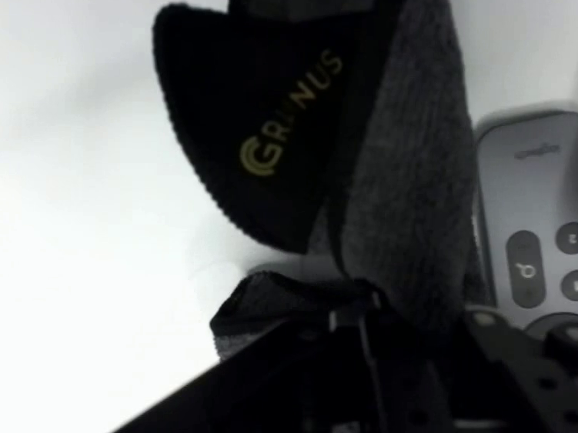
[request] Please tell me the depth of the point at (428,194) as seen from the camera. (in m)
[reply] Approximately 0.117 m
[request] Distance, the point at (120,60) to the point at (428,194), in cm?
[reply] Approximately 17.2 cm
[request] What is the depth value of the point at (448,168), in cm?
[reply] Approximately 11.6 cm
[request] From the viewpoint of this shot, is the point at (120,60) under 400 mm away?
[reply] Yes
